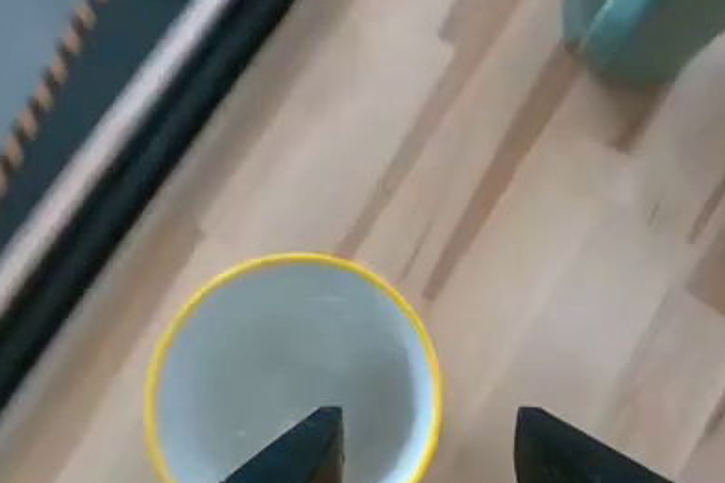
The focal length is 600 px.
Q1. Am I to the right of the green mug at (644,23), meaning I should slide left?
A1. No.

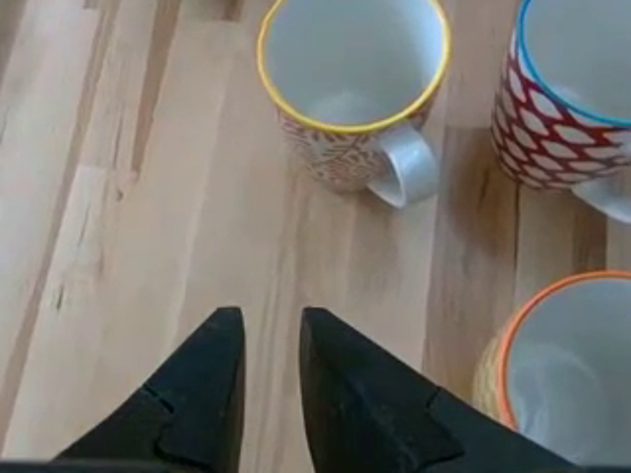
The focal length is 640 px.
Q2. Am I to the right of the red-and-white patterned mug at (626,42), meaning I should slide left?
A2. No.

